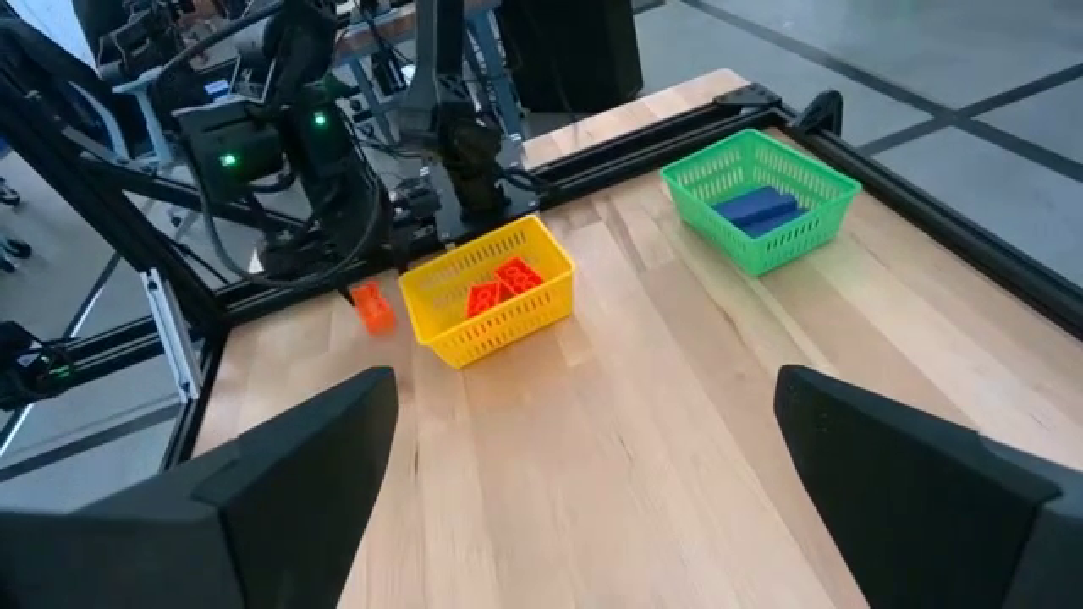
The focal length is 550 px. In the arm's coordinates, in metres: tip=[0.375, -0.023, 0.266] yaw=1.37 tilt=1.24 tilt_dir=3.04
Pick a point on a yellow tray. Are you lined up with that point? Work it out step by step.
Yellow tray: pixel (464, 339)
Spot straight below the gripper: below the picture
Offset right in the picture: about -0.145 m
Offset up in the picture: about 0.277 m
Picture right, in the arm's axes = (cos(yaw), sin(yaw)) = (cos(1.37), sin(1.37)) = (0.199, 0.980)
Picture up, in the arm's axes = (-sin(yaw), cos(yaw)) = (-0.980, 0.199)
Move = offset right * picture right + offset up * picture up = -0.145 * (0.199, 0.980) + 0.277 * (-0.980, 0.199) = (-0.300, -0.087) m
Target = tip + move = (0.375, -0.023) + (-0.300, -0.087) = (0.075, -0.110) m
Length of the move = sqrt((-0.300)^2 + (-0.087)^2) = 0.312 m
Lined up (within 0.02 m)? 0.312 >= 0.02, so no
